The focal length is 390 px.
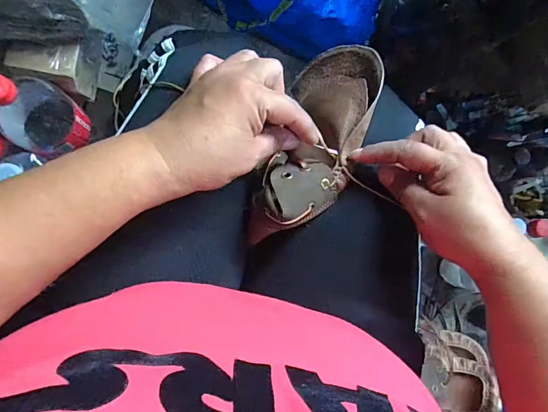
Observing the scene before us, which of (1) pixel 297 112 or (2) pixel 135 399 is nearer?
(2) pixel 135 399

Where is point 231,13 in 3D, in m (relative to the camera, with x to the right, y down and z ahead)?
(-0.070, -0.315, 0.633)

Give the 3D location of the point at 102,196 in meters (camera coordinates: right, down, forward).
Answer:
(-0.098, -0.005, 0.221)

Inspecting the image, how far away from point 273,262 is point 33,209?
0.632 ft

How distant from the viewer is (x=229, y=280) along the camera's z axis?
0.341m

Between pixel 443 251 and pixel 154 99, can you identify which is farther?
pixel 154 99

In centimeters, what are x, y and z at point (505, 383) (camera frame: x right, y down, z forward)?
(16.4, 12.5, 27.4)

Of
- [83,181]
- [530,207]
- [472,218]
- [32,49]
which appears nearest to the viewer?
[83,181]

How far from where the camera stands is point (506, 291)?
0.841ft

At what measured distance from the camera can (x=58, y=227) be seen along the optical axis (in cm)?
21.2

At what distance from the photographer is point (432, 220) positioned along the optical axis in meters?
0.284

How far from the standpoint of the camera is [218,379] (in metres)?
0.177

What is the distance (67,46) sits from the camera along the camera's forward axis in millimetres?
513

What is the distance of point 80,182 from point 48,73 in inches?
15.19

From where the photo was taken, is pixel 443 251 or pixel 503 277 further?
pixel 443 251

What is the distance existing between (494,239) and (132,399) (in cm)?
23.9

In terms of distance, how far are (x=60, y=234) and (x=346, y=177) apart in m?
0.214

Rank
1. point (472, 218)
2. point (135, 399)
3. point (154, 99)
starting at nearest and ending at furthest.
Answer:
1. point (135, 399)
2. point (472, 218)
3. point (154, 99)

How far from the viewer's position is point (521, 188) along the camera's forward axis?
69.7cm

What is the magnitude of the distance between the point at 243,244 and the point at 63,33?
0.385 m

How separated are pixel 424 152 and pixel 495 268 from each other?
0.307ft

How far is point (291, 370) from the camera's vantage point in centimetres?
19.8

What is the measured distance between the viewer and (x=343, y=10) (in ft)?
2.029
